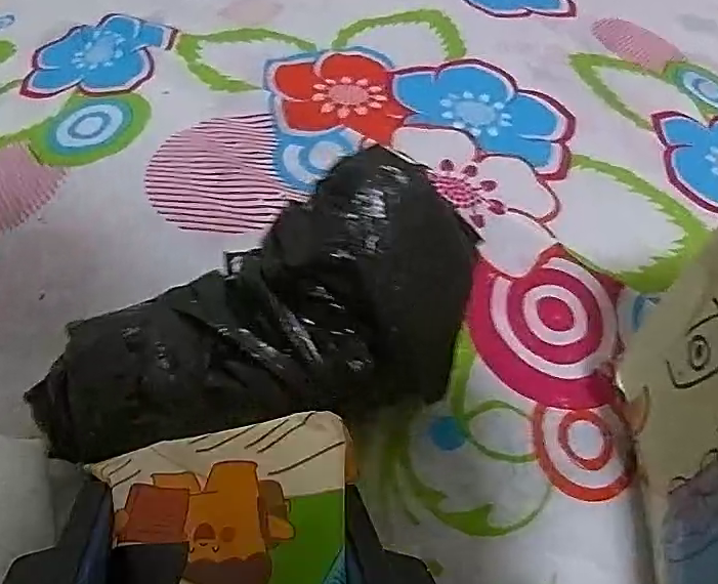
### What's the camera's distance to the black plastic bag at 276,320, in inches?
about 5.2 in

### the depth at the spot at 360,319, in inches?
about 5.2 in

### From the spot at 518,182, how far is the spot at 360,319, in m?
about 0.102 m

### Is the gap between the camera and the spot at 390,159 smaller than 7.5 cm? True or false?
false

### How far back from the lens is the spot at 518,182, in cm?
about 20.8 cm

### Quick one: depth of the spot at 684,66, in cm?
about 27.8 cm

